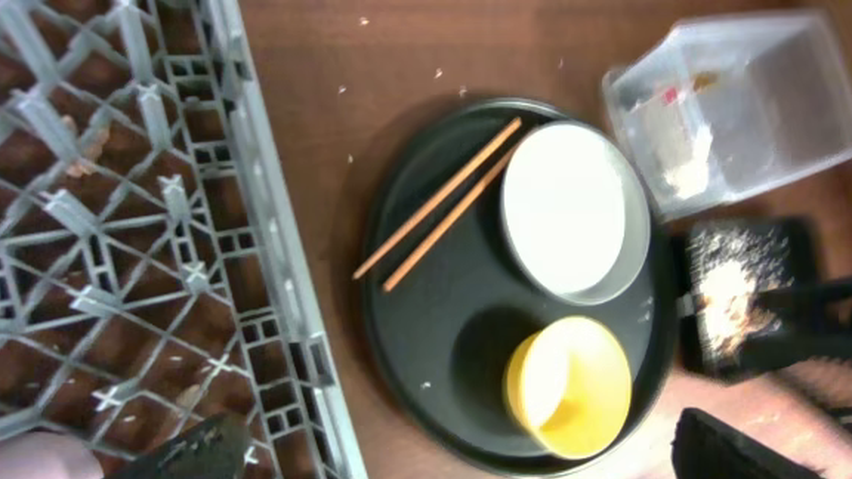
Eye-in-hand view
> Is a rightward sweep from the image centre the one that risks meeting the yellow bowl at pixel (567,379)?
Yes
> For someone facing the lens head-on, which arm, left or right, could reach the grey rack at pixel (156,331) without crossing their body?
Right
